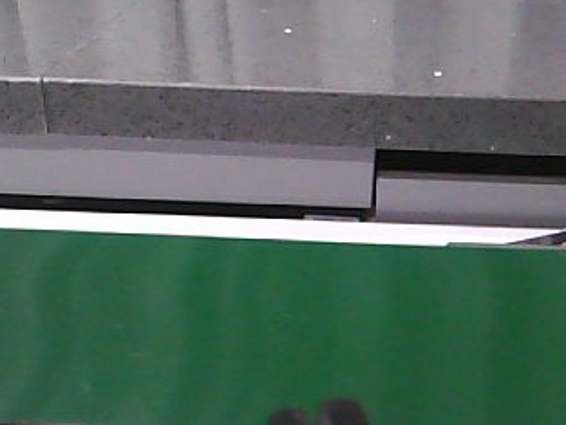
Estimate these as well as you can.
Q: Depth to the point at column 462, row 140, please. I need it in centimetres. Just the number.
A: 58.9
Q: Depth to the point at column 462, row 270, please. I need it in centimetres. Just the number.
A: 41.4
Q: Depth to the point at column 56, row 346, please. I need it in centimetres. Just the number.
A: 35.5
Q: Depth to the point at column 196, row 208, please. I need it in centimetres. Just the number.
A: 64.4
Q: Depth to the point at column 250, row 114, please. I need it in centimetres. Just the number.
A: 59.4
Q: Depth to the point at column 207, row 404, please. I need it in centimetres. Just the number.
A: 32.0
